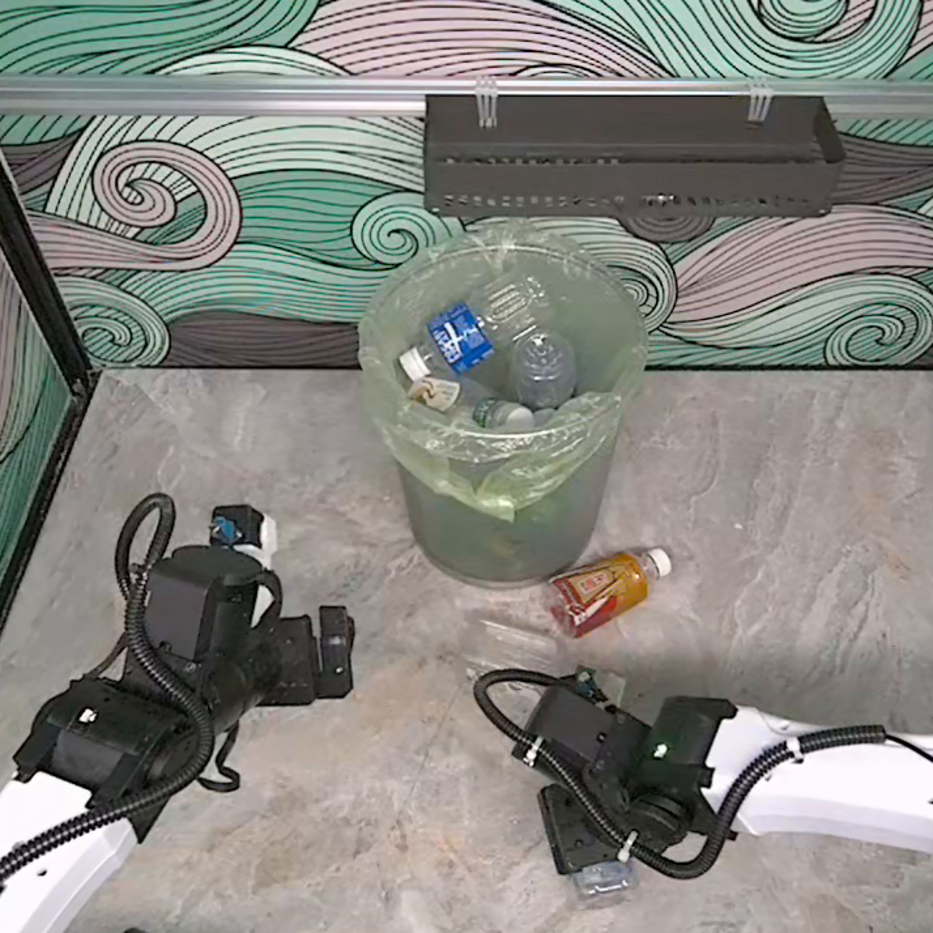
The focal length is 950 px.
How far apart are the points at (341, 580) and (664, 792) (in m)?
0.531
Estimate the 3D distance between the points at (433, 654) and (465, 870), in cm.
21.6
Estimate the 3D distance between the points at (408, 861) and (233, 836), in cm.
16.1
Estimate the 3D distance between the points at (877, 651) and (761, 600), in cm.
12.4
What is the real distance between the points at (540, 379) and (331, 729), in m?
0.398
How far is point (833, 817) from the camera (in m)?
0.528
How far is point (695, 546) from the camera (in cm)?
106.6
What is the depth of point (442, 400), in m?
0.939
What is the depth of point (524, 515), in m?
0.891
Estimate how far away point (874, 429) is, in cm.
118.1
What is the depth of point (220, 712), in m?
0.595
